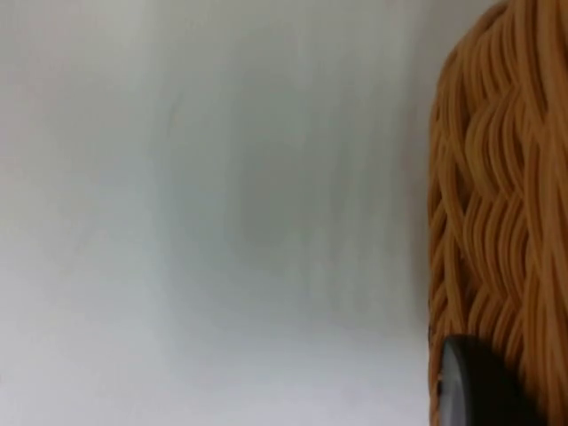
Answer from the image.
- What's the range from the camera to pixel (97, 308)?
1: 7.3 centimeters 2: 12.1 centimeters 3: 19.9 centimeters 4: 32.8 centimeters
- 3
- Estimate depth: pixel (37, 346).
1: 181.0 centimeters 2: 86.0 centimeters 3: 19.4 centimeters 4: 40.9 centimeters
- 3
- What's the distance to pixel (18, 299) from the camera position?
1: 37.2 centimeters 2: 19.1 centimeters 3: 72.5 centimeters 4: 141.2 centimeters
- 2
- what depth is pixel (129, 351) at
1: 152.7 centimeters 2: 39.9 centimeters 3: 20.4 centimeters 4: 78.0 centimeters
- 3
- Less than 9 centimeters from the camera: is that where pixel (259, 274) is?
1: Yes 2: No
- 2
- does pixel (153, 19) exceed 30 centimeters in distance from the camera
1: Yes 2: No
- 2
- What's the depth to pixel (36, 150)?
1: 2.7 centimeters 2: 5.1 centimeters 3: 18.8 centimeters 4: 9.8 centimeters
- 3
